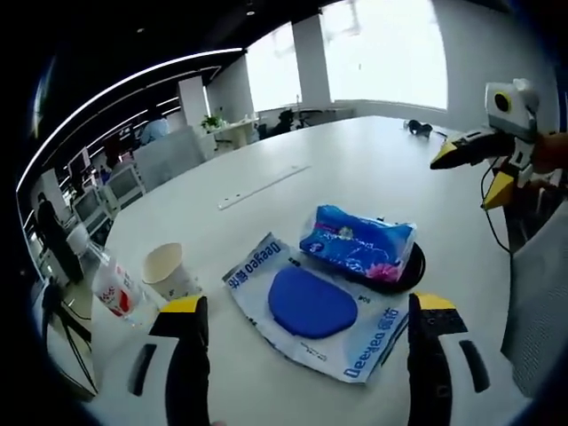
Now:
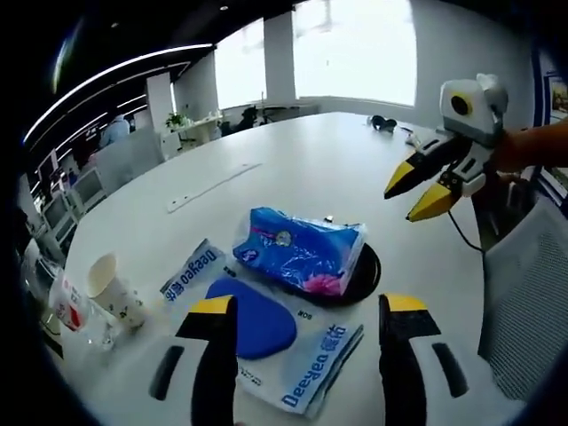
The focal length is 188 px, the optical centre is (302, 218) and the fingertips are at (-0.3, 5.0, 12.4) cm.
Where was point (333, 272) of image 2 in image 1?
[391, 262]
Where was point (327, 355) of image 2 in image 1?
[384, 333]
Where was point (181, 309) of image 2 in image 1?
[244, 296]
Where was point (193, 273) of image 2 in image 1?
[258, 263]
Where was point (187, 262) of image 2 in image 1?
[252, 252]
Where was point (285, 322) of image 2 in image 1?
[346, 306]
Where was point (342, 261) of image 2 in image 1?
[397, 253]
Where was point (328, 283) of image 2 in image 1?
[388, 270]
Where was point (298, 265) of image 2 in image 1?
[360, 256]
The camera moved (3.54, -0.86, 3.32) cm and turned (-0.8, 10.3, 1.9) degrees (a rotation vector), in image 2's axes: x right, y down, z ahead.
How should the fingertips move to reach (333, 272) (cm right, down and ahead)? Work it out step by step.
In image 1: (391, 262)
Lens distortion: too large to triangulate
Estimated depth ≈ 16.9 cm
Right of the camera ≈ 2.9 cm
Down from the camera ≈ 5.1 cm
From the fingertips = (right, down, depth) - fingertips = (2.9, 5.1, 16.9) - (-0.3, 5.0, 12.4) = (3.2, 0.1, 4.5) cm
Between the fingers? no
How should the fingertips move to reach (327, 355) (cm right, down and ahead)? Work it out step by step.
In image 1: (384, 333)
Lens distortion: too large to triangulate
Estimated depth ≈ 13.0 cm
Right of the camera ≈ 2.2 cm
Down from the camera ≈ 11.8 cm
From the fingertips = (right, down, depth) - fingertips = (2.2, 11.8, 13.0) - (-0.3, 5.0, 12.4) = (2.5, 6.8, 0.6) cm
Between the fingers? no
